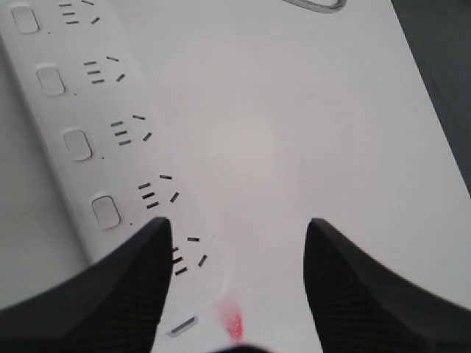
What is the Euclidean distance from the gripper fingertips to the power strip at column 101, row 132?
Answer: 0.138 metres
